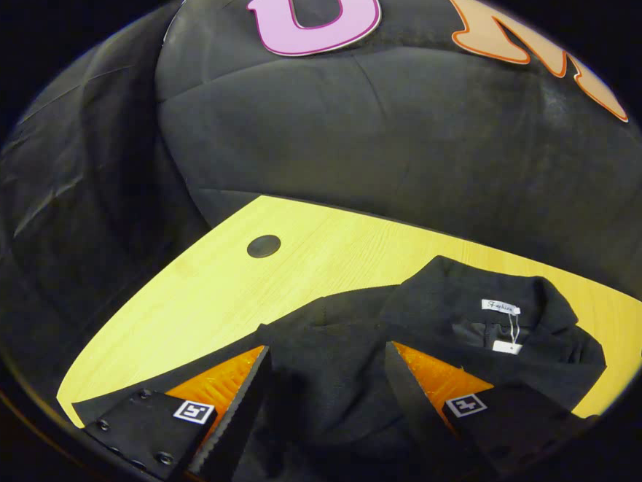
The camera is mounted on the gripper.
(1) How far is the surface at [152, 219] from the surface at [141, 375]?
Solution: Approx. 0.877 m.
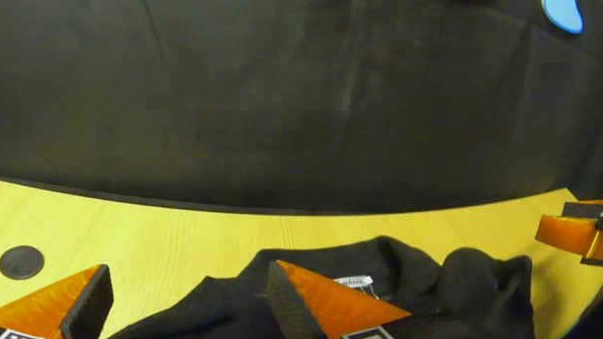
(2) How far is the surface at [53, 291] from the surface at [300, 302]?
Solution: Approx. 0.099 m.
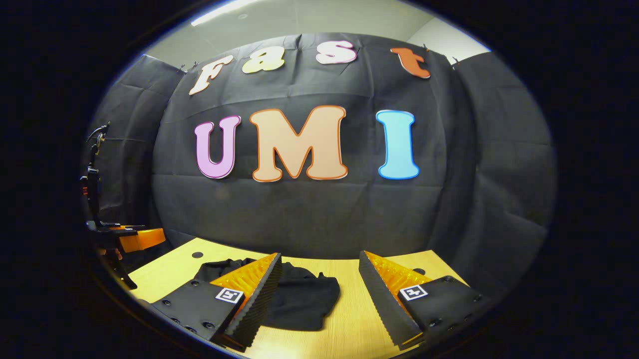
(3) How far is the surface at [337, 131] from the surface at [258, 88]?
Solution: Approx. 0.429 m.
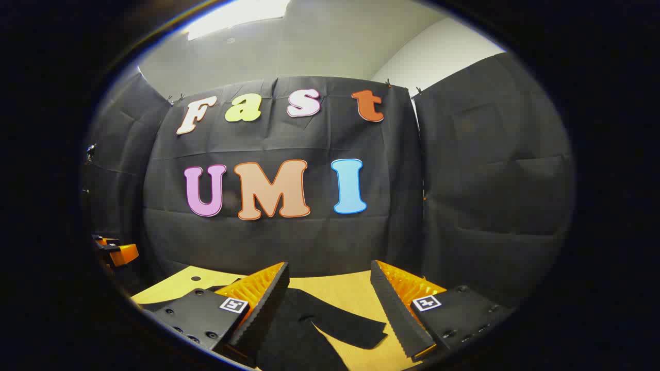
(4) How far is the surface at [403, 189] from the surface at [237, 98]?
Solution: Approx. 1.278 m.
